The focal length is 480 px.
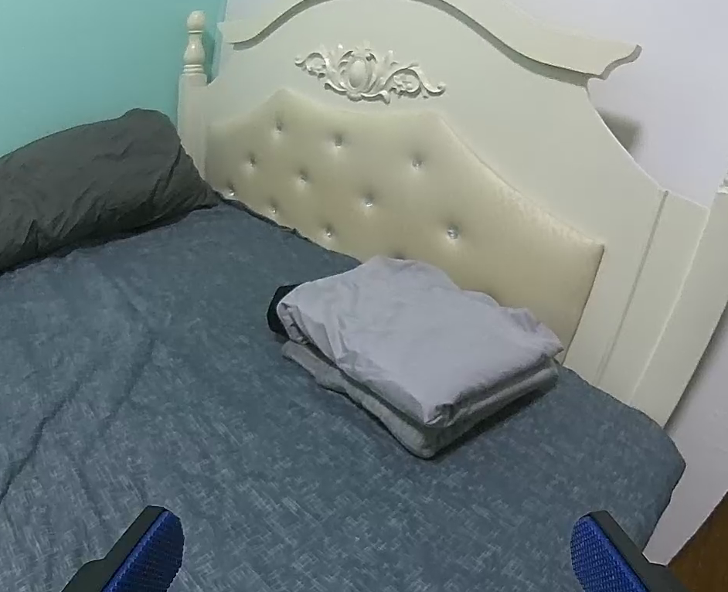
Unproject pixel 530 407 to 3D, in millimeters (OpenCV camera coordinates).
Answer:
(228, 148, 617)

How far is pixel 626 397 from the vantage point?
0.665 m

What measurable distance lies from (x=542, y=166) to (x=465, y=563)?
0.541 meters

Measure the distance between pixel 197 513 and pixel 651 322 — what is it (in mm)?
648

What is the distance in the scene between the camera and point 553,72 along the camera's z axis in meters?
0.595

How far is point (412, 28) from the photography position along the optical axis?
0.693m

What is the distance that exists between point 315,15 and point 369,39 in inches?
5.15

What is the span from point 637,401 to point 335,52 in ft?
2.534

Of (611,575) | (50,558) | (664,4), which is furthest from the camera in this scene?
(664,4)

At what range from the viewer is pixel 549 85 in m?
0.607

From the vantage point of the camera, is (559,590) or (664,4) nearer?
(559,590)

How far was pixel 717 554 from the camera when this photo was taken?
2.991 ft

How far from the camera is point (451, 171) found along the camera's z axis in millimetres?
735

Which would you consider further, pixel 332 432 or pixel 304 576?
pixel 332 432

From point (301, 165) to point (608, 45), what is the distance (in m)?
0.596

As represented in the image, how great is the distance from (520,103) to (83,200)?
84.7cm

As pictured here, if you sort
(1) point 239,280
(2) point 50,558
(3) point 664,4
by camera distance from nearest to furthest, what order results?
(2) point 50,558
(3) point 664,4
(1) point 239,280

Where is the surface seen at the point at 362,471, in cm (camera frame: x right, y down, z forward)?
(-0.3, 19.6, 51.5)

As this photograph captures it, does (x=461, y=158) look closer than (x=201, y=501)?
No

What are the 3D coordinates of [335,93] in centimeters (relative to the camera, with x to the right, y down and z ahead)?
(-5.1, -36.8, 81.3)

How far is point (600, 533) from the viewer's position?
0.306 feet

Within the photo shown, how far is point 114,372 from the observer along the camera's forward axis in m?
0.623

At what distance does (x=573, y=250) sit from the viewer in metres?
0.654
